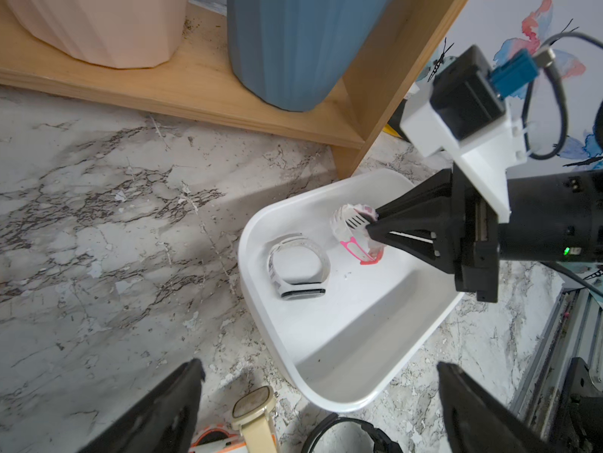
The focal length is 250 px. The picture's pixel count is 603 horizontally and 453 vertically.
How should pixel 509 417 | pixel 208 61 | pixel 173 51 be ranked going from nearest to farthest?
pixel 509 417, pixel 173 51, pixel 208 61

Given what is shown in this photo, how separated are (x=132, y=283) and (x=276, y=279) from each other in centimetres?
11.9

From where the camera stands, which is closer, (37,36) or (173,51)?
(37,36)

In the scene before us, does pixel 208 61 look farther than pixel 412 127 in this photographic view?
Yes

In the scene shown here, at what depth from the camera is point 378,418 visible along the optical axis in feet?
0.78

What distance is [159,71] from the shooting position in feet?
0.74

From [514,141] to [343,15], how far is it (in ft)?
0.46

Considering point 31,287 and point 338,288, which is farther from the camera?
point 338,288

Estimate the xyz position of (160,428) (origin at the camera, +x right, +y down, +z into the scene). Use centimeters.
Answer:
(-4.1, 5.6, 7.7)

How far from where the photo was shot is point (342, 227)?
0.21 meters

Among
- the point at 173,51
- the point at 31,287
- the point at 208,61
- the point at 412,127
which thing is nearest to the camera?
the point at 412,127

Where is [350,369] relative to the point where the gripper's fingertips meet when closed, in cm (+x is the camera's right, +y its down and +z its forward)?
(3.9, 7.1, 13.4)

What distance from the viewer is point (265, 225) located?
233 millimetres

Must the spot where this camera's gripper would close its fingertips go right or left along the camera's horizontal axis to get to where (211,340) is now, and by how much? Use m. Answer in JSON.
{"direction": "left", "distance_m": 0.082}

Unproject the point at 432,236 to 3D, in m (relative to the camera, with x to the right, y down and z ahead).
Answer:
(0.093, 0.006, 0.175)

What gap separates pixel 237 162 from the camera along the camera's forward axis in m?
0.31

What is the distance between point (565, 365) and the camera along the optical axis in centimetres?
36.6

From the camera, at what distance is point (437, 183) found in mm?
180

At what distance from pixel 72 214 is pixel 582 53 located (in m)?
0.80

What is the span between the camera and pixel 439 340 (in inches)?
12.04

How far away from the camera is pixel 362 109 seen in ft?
0.99

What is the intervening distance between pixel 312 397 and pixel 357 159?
25.6cm

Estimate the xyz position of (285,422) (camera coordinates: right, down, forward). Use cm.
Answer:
(-1.3, 15.4, 21.1)

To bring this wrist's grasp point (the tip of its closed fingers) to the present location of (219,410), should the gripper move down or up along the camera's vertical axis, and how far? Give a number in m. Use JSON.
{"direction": "down", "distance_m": 0.083}

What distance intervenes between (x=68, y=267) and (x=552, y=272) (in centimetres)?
74.9

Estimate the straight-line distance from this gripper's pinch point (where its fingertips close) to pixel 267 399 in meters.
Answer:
0.12

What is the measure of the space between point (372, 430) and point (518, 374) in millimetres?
279
